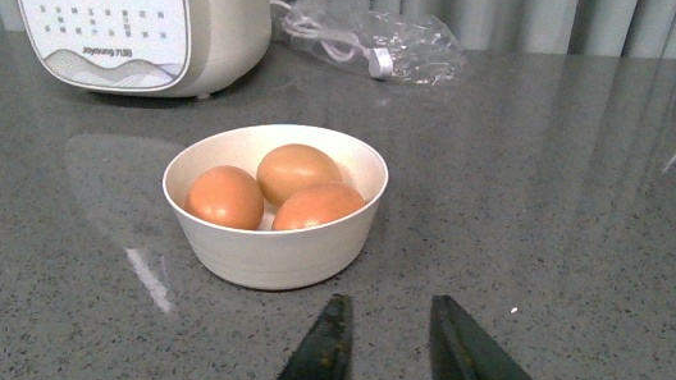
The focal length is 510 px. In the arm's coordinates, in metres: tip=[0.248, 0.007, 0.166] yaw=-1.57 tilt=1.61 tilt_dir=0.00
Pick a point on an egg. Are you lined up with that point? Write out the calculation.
Egg: at (225, 197)
Where the gripper would land if lowered straight down: below the picture
Gap right in the picture ≈ -0.067 m
Gap up in the picture ≈ 0.152 m
Picture right, in the arm's axes = (cos(yaw), sin(yaw)) = (cos(-1.57), sin(-1.57)) = (0.001, -1.000)
Picture up, in the arm's axes = (-sin(yaw), cos(yaw)) = (1.000, 0.001)
Move = gap right * picture right + gap up * picture up = -0.067 * (0.001, -1.000) + 0.152 * (1.000, 0.001) = (0.152, 0.067) m
New position = tip + move = (0.248, 0.007) + (0.152, 0.067) = (0.400, 0.074) m
Length of the move = sqrt(0.152^2 + 0.067^2) = 0.166 m
Lined up (within 0.02 m)? 0.166 >= 0.02, so no
